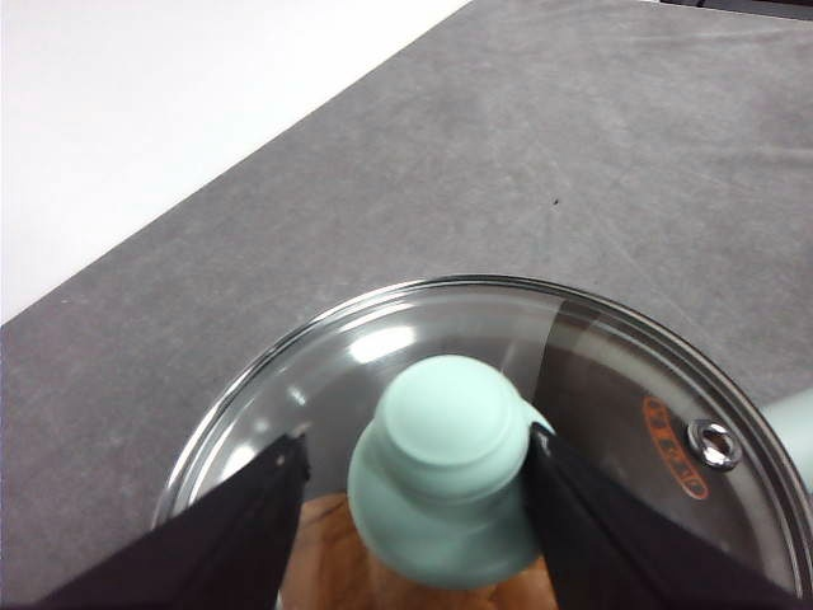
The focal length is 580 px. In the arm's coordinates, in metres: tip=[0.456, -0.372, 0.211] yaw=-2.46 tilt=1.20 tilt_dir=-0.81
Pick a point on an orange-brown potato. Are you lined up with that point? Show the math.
Orange-brown potato: at (333, 559)
Spot straight below the gripper: (420, 444)
Error right in the image ≈ -0.028 m
Error up in the image ≈ -0.009 m
Image right, in the arm's axes = (cos(yaw), sin(yaw)) = (cos(-2.46), sin(-2.46)) = (-0.777, -0.630)
Image up, in the arm's axes = (-sin(yaw), cos(yaw)) = (0.630, -0.777)
Move = error right × image right + error up × image up = -0.028 × (-0.777, -0.630) + (-0.009) × (0.630, -0.777) = (0.016, 0.025) m
Goal = tip + move = (0.456, -0.372) + (0.016, 0.025) = (0.472, -0.347) m
Length of the move = √(0.016² + 0.025²) = 0.030 m
Lined up (within 0.02 m)? 0.030 ≥ 0.02, so no
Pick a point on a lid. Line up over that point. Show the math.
Lid: at (610, 383)
Spot straight below the gripper: (420, 444)
Error right in the image ≈ 0.050 m
Error up in the image ≈ 0.039 m
Image right, in the arm's axes = (cos(yaw), sin(yaw)) = (cos(-2.46), sin(-2.46)) = (-0.777, -0.630)
Image up, in the arm's axes = (-sin(yaw), cos(yaw)) = (0.630, -0.777)
Move = error right × image right + error up × image up = 0.050 × (-0.777, -0.630) + 0.039 × (0.630, -0.777) = (-0.014, -0.062) m
Goal = tip + move = (0.456, -0.372) + (-0.014, -0.062) = (0.442, -0.434) m
Length of the move = √((-0.014)² + (-0.062)²) = 0.064 m
Lined up before the move (within 0.02 m)? 0.064 ≥ 0.02, so no
